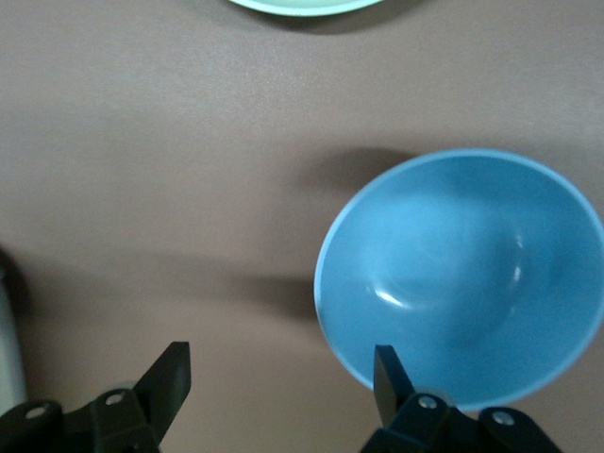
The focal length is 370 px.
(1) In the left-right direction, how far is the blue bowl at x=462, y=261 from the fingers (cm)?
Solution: right by 10.3 cm
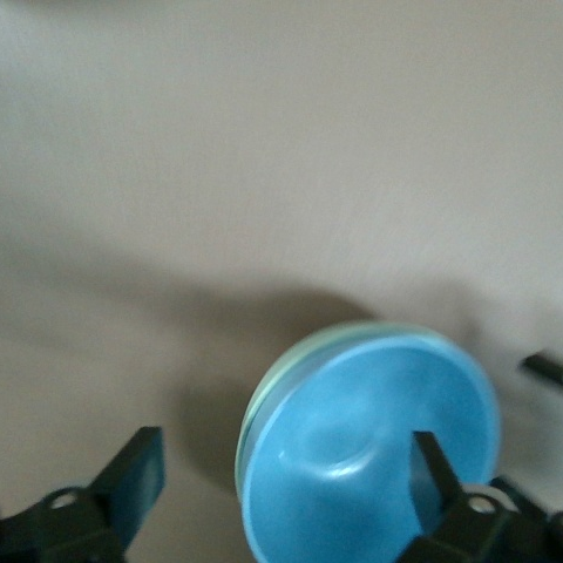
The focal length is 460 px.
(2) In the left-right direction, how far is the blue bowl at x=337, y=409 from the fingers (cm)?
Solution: right by 2.2 cm
